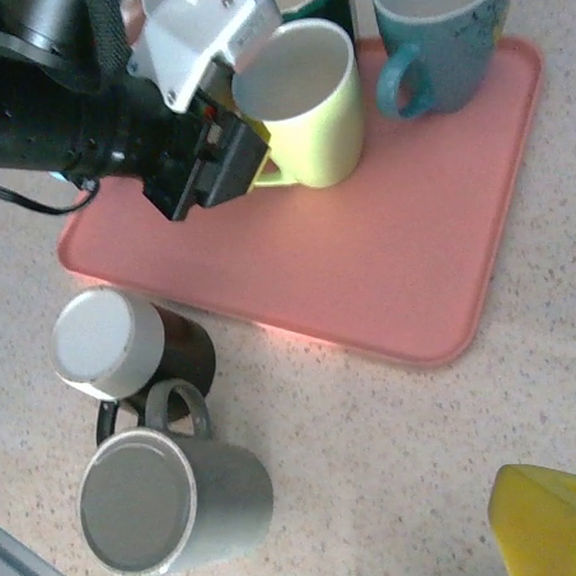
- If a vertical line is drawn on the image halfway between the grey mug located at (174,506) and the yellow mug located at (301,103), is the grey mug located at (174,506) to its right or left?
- Left.
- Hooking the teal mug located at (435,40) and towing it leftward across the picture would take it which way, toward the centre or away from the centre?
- Toward the centre.
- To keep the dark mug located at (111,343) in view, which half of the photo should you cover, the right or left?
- Right.
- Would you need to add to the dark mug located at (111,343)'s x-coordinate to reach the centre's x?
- Yes.
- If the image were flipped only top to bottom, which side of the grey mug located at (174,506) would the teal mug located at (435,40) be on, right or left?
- Right.
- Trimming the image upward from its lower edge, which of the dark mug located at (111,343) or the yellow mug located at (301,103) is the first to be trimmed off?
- The dark mug.
